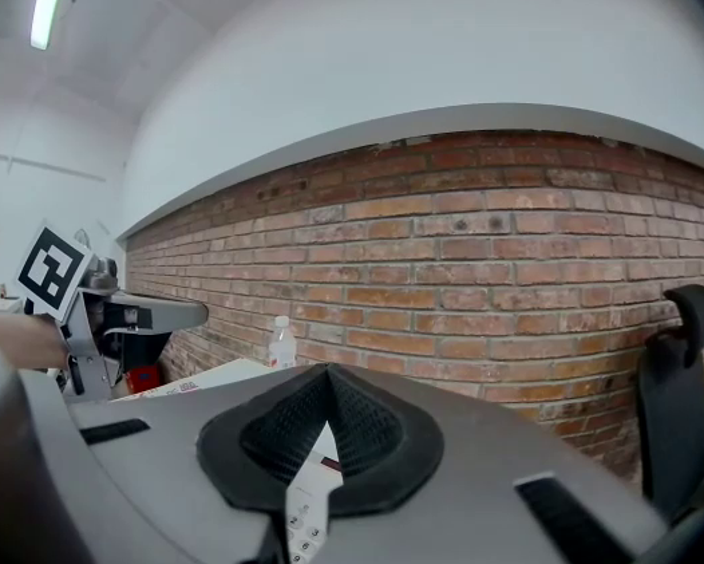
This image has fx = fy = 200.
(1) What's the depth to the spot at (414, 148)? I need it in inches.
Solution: 18.9 inches.
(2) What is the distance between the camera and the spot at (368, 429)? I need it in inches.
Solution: About 3.0 inches from the camera.
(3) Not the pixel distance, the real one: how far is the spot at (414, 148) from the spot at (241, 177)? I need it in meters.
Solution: I get 0.584 meters.
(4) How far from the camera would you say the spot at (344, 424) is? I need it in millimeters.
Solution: I'd say 93 millimeters.
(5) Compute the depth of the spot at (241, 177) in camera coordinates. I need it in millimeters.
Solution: I'd say 604 millimeters.
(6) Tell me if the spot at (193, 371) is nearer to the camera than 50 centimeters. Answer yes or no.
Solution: no
